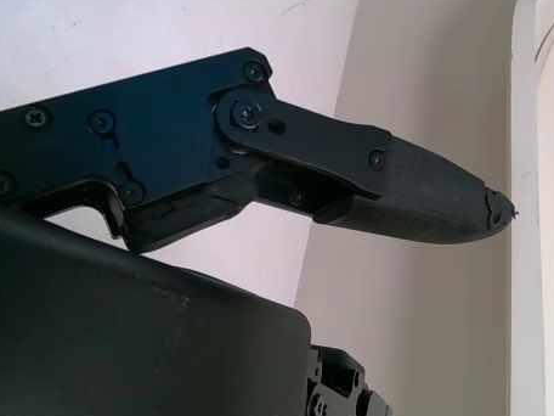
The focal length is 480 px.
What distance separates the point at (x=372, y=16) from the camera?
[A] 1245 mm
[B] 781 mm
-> [B]
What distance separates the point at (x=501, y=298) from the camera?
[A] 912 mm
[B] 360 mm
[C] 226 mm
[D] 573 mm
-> [D]
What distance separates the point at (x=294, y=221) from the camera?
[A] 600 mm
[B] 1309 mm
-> [A]
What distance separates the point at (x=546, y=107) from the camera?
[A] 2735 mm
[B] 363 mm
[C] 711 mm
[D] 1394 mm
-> [C]
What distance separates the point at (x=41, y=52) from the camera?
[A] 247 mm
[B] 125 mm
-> [A]
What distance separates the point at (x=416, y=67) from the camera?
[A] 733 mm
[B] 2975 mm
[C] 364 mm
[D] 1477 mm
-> [A]
